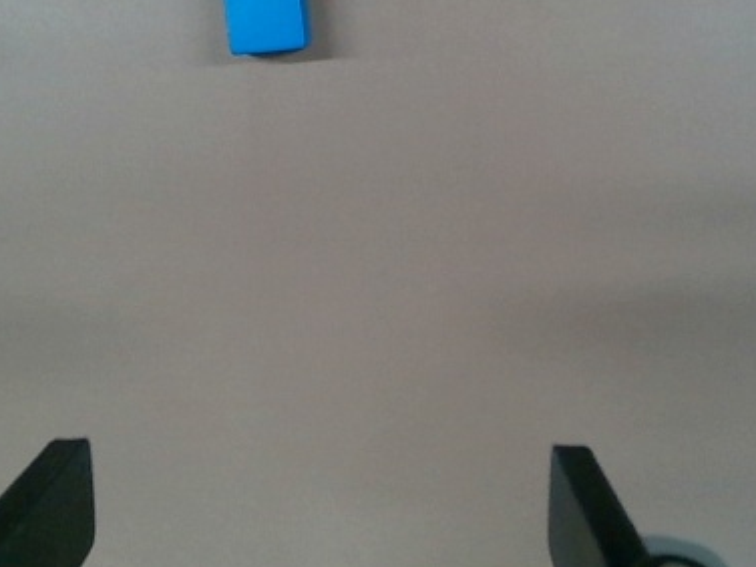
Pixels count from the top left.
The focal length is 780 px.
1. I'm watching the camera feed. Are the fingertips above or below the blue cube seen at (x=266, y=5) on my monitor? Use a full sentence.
In the image, the fingertips are below the blue cube seen at (x=266, y=5).
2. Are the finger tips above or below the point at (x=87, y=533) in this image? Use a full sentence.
In the image, the finger tips are above the point at (x=87, y=533).
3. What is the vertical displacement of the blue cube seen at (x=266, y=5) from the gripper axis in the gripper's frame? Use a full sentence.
To bring the jaws onto the blue cube seen at (x=266, y=5) vertically in the wrist view, the gripper should travel 13 centimetres up.
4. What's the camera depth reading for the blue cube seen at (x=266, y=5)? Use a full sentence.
The blue cube seen at (x=266, y=5) appears at a camera distance of 49 centimetres.
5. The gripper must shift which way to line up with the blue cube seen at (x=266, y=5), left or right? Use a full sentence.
To bring the tool in line with the blue cube seen at (x=266, y=5), nudge it left.
